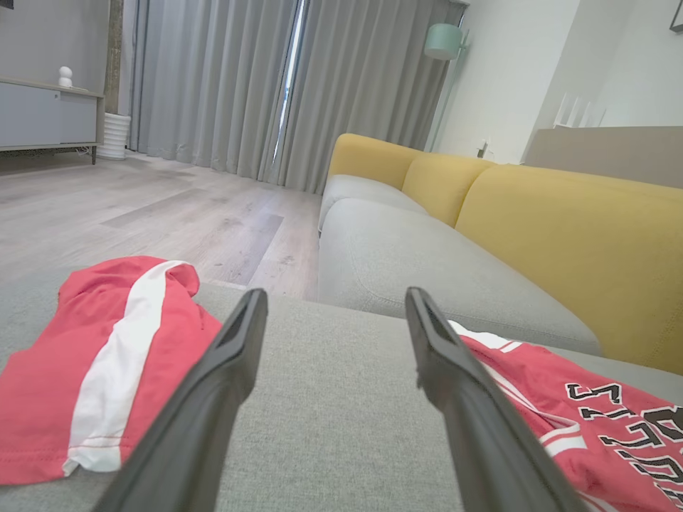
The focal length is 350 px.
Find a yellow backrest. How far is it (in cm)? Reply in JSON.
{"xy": [661, 258], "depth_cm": 68.4}
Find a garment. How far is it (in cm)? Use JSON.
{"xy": [85, 386], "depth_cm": 20.9}
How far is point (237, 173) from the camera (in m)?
3.588
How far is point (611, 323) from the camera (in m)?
0.754
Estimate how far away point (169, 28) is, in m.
3.136
